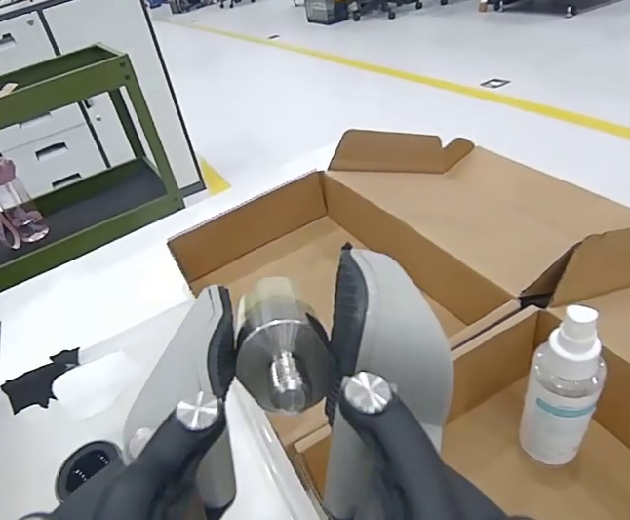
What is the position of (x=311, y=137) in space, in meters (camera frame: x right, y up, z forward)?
(-0.046, 0.612, 2.381)

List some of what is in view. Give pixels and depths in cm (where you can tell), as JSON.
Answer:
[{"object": "threaded stud", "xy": [278, 365]}, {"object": "bottle", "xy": [561, 392], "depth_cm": 26.7}]

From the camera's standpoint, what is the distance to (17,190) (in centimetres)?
111.4

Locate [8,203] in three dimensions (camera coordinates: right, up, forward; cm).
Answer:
(-75.6, 13.8, 110.2)

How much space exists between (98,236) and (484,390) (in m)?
0.968

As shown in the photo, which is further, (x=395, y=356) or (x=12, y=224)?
(x=12, y=224)

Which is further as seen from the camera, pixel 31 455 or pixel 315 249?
pixel 315 249

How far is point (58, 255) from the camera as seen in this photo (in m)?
1.034

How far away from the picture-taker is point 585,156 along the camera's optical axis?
1.790 m

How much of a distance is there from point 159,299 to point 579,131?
1970mm

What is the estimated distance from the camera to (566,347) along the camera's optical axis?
25.6cm

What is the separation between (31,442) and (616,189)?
5.815ft

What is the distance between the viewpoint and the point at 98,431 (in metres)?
0.406

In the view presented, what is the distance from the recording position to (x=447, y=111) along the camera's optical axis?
7.687 ft

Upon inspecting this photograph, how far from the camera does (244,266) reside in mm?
579

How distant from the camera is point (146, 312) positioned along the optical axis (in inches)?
21.85

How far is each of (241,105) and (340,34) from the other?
1.515 meters

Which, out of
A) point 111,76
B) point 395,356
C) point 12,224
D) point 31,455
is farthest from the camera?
point 12,224
